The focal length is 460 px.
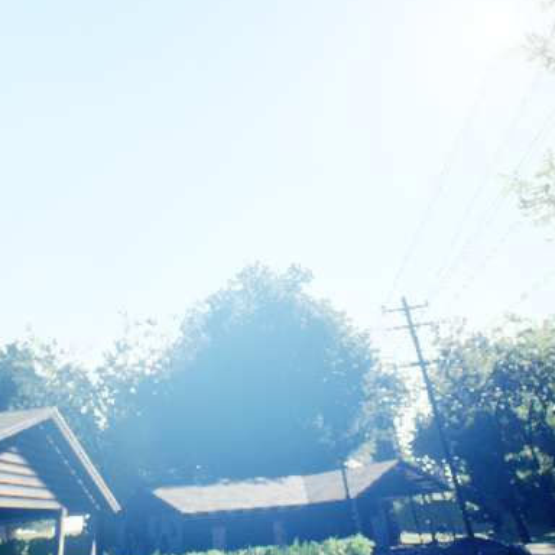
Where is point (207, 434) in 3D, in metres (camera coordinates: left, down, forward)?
(7.22, 15.85, 45.62)

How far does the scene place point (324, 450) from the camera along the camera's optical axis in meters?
50.0

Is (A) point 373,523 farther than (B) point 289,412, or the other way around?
(B) point 289,412

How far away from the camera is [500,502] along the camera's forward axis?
54.8 m

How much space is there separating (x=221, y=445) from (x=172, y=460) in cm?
645

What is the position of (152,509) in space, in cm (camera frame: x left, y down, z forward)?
(875, 1613, 3125)

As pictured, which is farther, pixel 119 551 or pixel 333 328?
pixel 333 328

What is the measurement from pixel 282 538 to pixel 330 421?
74.6ft

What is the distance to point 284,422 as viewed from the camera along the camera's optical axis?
48049 mm

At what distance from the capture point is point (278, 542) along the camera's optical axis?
1399 inches

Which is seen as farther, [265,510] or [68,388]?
[68,388]

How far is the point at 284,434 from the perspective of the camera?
47.8 m

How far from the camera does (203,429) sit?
46654 mm

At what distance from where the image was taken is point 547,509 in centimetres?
6035

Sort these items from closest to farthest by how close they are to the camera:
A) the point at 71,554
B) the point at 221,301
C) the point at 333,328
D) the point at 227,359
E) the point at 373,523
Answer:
1. the point at 373,523
2. the point at 227,359
3. the point at 333,328
4. the point at 221,301
5. the point at 71,554

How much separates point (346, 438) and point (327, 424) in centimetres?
408

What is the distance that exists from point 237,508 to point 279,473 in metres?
20.8

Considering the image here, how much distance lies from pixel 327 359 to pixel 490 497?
24.3 meters

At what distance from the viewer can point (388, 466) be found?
34312 millimetres

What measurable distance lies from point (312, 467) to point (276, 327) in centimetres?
1599

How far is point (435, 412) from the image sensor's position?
19448 millimetres

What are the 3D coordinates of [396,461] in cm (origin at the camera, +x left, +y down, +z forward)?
(-833, 1349, 3463)

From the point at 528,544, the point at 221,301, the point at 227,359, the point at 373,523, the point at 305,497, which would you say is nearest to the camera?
the point at 305,497
